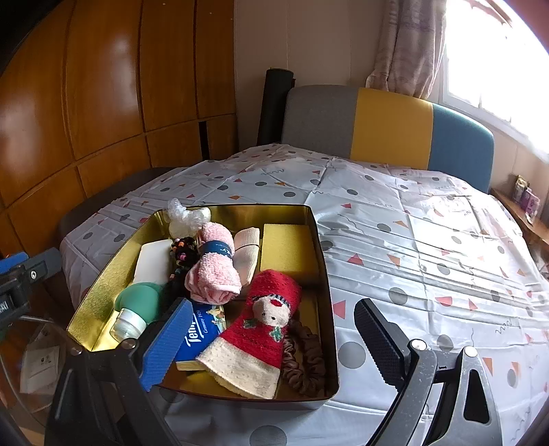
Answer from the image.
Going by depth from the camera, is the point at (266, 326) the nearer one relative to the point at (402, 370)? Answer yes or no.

No

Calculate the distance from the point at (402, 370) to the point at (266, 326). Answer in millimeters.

129 millimeters

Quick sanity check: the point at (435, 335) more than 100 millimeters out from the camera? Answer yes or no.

Yes

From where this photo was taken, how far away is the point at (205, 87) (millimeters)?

990 millimeters

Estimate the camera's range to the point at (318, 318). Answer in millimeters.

216 millimeters

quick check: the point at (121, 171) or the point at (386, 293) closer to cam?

The point at (386, 293)

